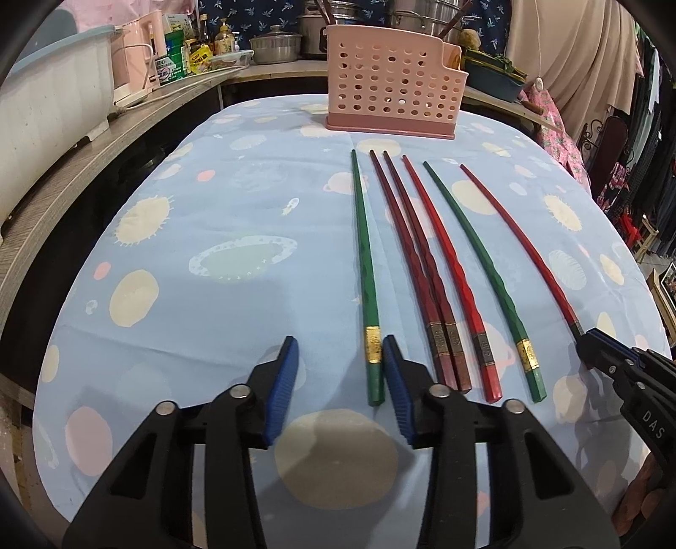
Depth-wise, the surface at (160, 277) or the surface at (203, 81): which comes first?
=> surface at (160, 277)
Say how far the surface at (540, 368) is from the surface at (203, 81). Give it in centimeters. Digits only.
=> 61
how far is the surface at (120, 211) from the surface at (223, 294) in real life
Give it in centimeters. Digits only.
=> 19
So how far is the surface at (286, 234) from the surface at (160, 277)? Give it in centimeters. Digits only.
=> 10
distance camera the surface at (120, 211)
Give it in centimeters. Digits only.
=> 20
